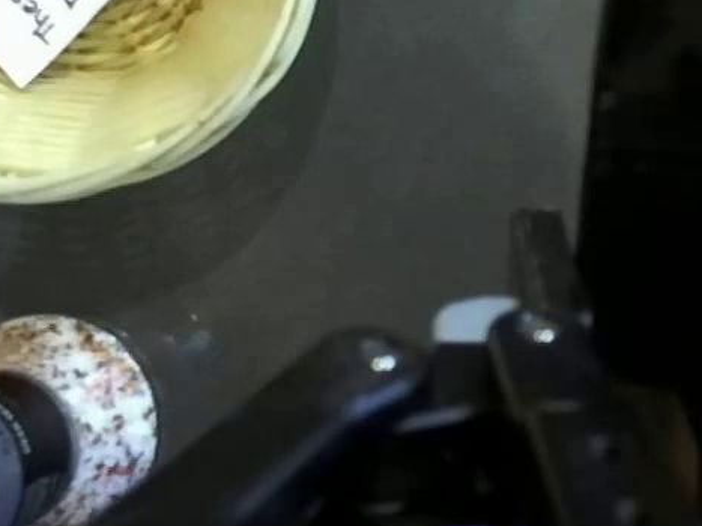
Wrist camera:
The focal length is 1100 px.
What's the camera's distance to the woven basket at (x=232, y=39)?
about 27.6 cm
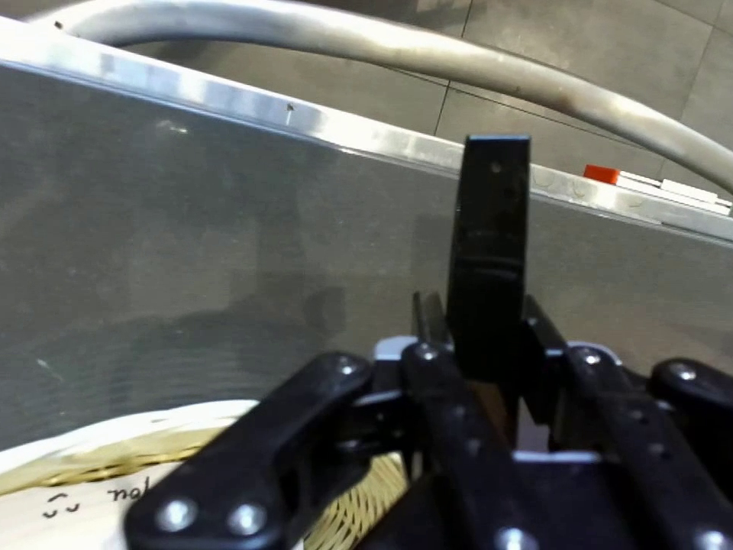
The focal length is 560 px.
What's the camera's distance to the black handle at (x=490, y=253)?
about 15.6 cm
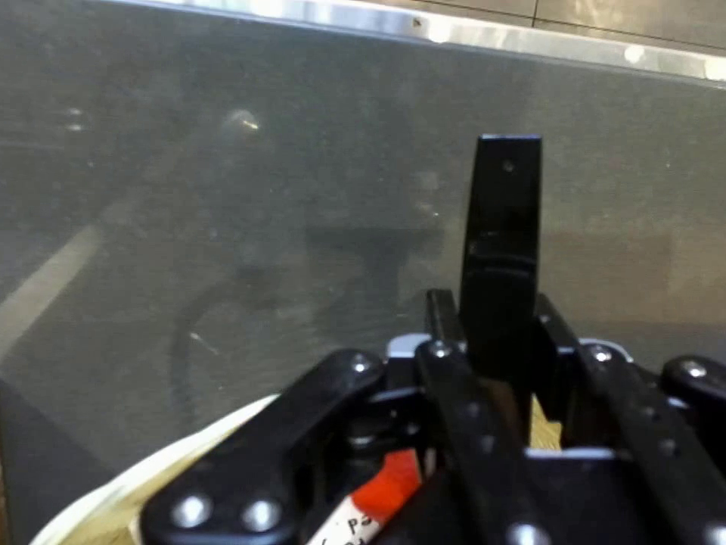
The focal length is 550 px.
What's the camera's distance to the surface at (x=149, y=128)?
about 17.9 cm
